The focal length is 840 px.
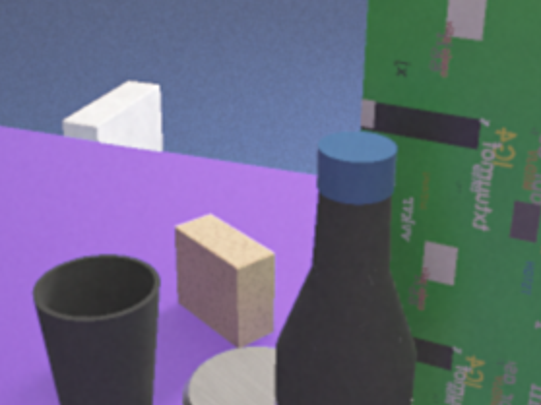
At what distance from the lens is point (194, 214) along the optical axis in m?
0.768

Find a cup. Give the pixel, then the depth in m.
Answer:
[101,351], 0.446 m

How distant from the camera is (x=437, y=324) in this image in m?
0.385

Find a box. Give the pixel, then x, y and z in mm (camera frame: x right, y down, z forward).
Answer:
[225,280], at (-29, 52, 573)

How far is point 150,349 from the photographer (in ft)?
1.540

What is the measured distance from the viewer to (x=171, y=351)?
0.585m

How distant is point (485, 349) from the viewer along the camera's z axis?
37.9 centimetres

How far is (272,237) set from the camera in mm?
730

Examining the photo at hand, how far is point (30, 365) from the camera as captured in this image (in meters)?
0.572

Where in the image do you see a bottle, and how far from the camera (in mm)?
[342, 402], 333 mm
